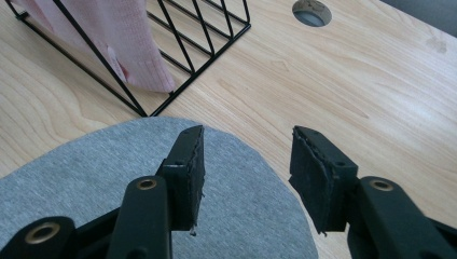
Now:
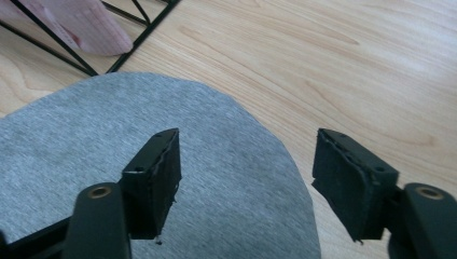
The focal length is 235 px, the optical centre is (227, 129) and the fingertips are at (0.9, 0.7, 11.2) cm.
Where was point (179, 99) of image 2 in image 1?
[214, 148]
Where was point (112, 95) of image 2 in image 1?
[158, 136]
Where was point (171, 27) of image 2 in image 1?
[212, 79]
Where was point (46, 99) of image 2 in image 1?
[102, 132]
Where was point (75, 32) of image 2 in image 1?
[129, 70]
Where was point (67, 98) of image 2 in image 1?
[119, 134]
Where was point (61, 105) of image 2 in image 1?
[113, 139]
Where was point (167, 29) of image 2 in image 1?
[208, 80]
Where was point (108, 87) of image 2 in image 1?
[155, 129]
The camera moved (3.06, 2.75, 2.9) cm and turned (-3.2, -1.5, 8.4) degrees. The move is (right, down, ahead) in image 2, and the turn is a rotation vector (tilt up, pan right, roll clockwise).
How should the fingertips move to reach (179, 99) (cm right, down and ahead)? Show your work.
In image 1: (214, 148)
Lens distortion: small
Corrected for the turn = (214, 148) rotated by (3.2, 1.5, -8.4) degrees = (222, 136)
Disparity in x = 222 - 179 = 43 px
Pixels from centre = 222 - 227 = -5 px
Depth = (focal length · move right - pixels from centre · move ahead) / disparity = (235 · 3.06 - (-5) · 2.9) / 43 = (719.1 - (-14.5)) / 43 = 733.6 / 43 = 17.1 cm
Right of the camera = (x - centre x) · depth / focal length = (179 - 227) · 17.1 / 235 = -3.5 cm
Down from the camera = (y - centre y) · depth / focal length = (99 - 129) · 17.1 / 235 = -2.2 cm
From the fingertips = (right, down, depth) - fingertips = (-3.5, -2.2, 17.1) - (0.9, 0.7, 11.2) = (-4.4, -2.9, 5.9) cm
Between the fingers? no
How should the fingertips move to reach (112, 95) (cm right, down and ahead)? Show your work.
In image 1: (158, 136)
Lens distortion: small
Corrected for the turn = (158, 136) rotated by (3.2, 1.5, -8.4) degrees = (165, 132)
Disparity in x = 165 - 112 = 53 px
Pixels from centre = 165 - 227 = -62 px
Depth = (focal length · move right - pixels from centre · move ahead) / disparity = (235 · 3.06 - (-62) · 2.9) / 53 = (719.1 - (-179.8)) / 53 = 898.9 / 53 = 17.0 cm
Right of the camera = (x - centre x) · depth / focal length = (112 - 227) · 17.0 / 235 = -8.3 cm
Down from the camera = (y - centre y) · depth / focal length = (95 - 129) · 17.0 / 235 = -2.5 cm
From the fingertips = (right, down, depth) - fingertips = (-8.3, -2.5, 17.0) - (0.9, 0.7, 11.2) = (-9.2, -3.2, 5.8) cm
Between the fingers? no
